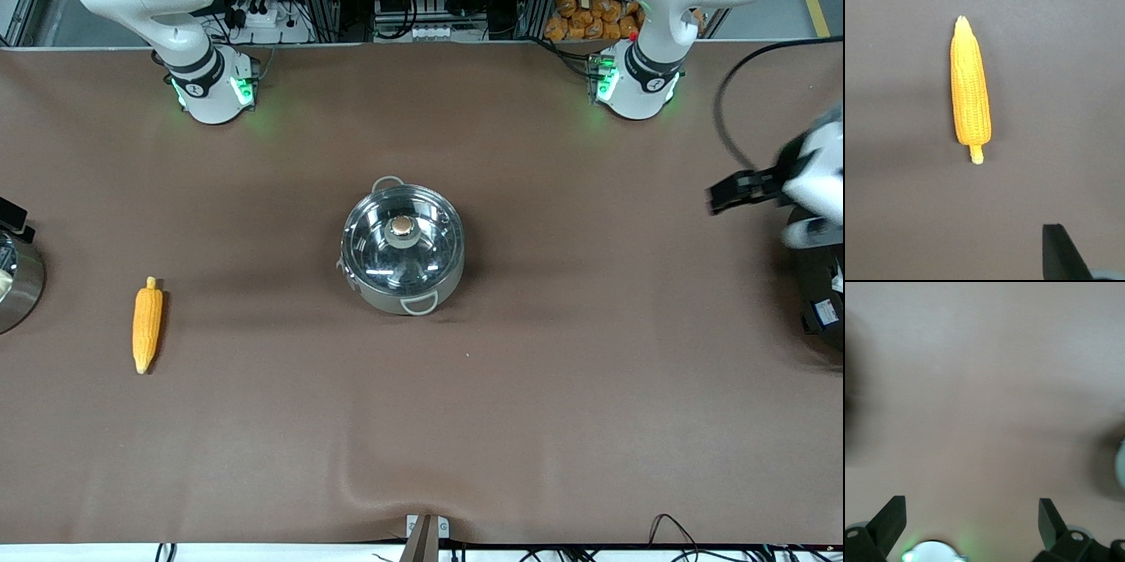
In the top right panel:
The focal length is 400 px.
The physical length of the corn at pixel (971, 90) comes to roughly 21 cm.
Measured across, the corn at pixel (971, 90) comes to 5 cm.
